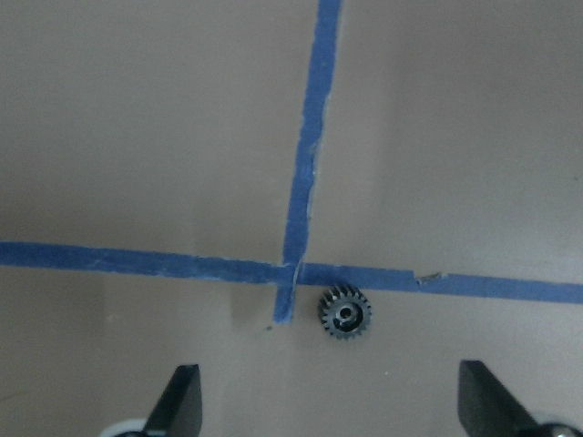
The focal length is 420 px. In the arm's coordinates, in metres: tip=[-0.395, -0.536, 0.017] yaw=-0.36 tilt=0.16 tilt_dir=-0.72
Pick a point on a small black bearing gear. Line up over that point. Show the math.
Small black bearing gear: pixel (344, 313)
Spot straight below the gripper: (313, 339)
Offset right in the image: about 0.013 m
Offset up in the image: about 0.013 m
Image right, in the arm's axes = (cos(yaw), sin(yaw)) = (cos(-0.36), sin(-0.36)) = (0.936, -0.352)
Image up, in the arm's axes = (-sin(yaw), cos(yaw)) = (0.352, 0.936)
Move = offset right * image right + offset up * image up = 0.013 * (0.936, -0.352) + 0.013 * (0.352, 0.936) = (0.017, 0.008) m
Goal = tip + move = (-0.395, -0.536) + (0.017, 0.008) = (-0.378, -0.528) m
Length of the move = sqrt(0.017^2 + 0.008^2) = 0.019 m
Lined up before the move (within 0.02 m)? 0.019 < 0.02, so yes
